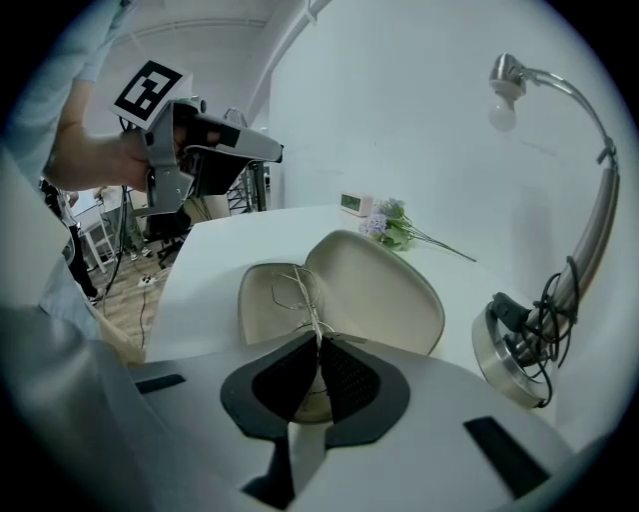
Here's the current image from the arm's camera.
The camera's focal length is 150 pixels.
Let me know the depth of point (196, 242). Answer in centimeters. 31.9 centimeters.
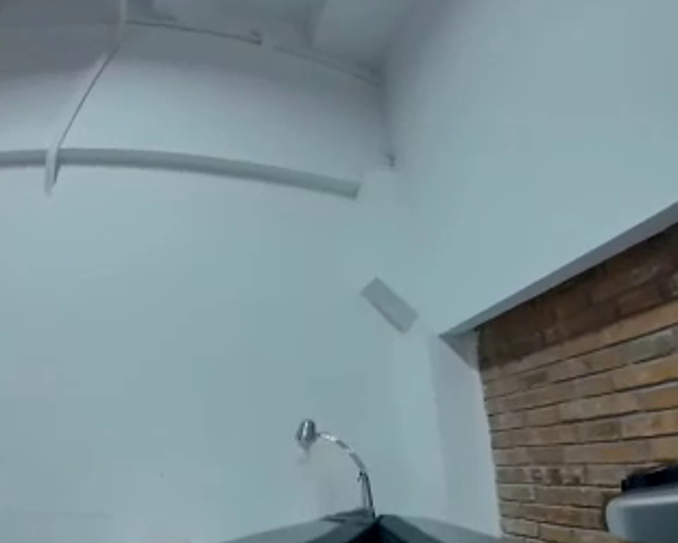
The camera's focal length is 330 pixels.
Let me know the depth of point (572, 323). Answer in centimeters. 75.7 centimeters.
